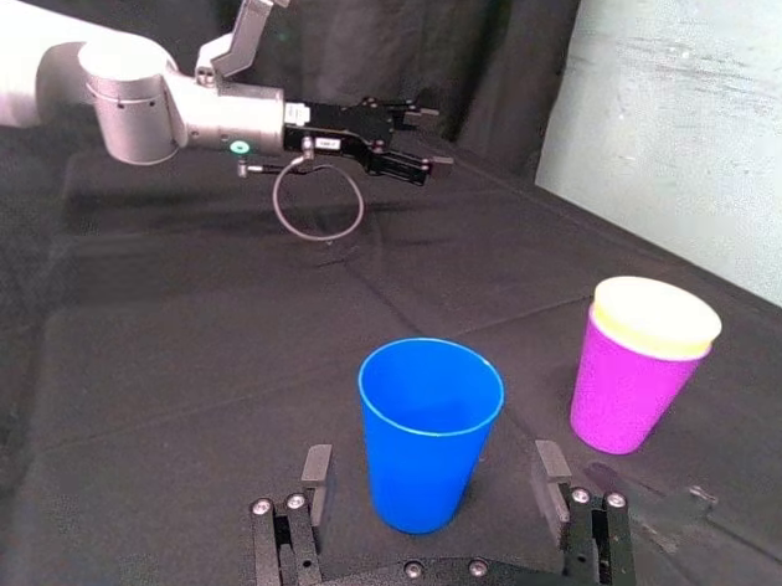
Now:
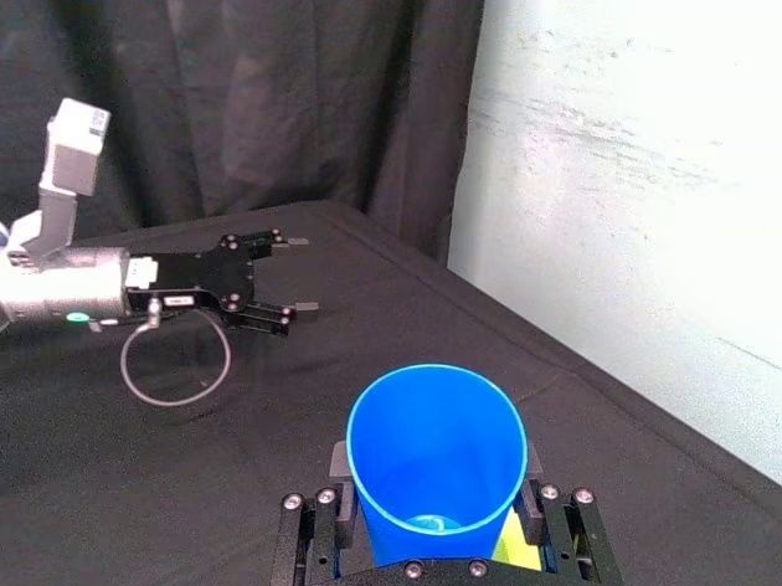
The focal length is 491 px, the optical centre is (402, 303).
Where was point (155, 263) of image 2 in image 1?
[308, 109]
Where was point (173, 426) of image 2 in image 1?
[305, 269]
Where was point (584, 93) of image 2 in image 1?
[693, 26]
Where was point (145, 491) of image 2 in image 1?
[290, 308]
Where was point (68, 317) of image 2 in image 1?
[232, 145]
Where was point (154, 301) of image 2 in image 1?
[307, 139]
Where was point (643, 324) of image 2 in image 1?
[733, 263]
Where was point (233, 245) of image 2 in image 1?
[374, 105]
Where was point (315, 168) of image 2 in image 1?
[412, 95]
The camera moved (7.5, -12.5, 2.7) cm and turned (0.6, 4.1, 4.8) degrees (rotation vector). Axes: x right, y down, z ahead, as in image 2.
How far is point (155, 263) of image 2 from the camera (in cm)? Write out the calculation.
Same point in image 1: (308, 109)
Lens distortion: small
Corrected for the turn = (308, 109) rotated by (-0.6, -4.1, -4.8) degrees = (255, 122)
Shift in y = 122 - 263 = -141 px
Pixels from centre = 122 - 303 = -181 px
Depth = (focal length · move down - pixels from centre · move ahead) / shift = (491 · (-12.5) - (-181) · 2.7) / (-141) = (-6137.5 - (-488.7)) / (-141) = -5648.8 / (-141) = 40.1 cm
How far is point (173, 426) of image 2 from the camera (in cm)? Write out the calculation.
Same point in image 1: (305, 269)
Lens distortion: small
Corrected for the turn = (305, 269) rotated by (-0.6, -4.1, -4.8) degrees = (266, 283)
Shift in y = 283 - 426 = -143 px
Pixels from centre = 283 - 303 = -20 px
Depth = (focal length · move down - pixels from centre · move ahead) / shift = (491 · (-12.5) - (-20) · 2.7) / (-143) = (-6137.5 - (-54)) / (-143) = -6083.5 / (-143) = 42.5 cm
